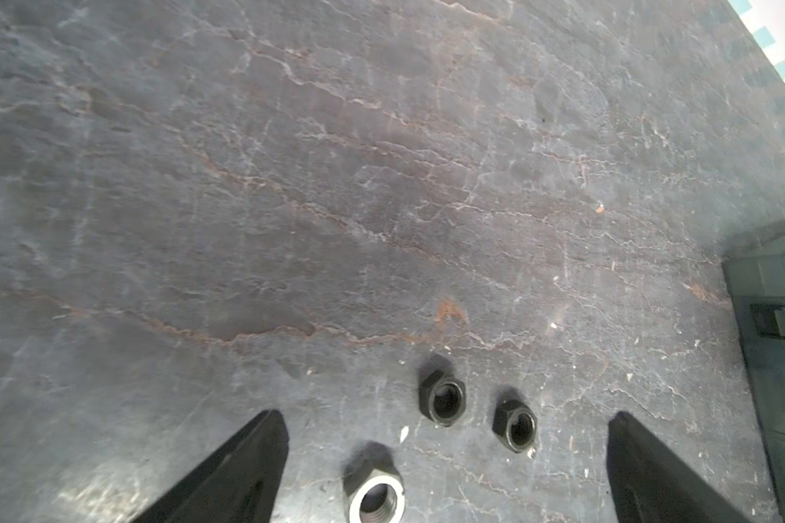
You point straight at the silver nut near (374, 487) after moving 1 inch left and 3 inches down.
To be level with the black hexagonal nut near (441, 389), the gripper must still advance 2 inches.
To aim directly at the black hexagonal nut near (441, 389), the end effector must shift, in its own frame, down.
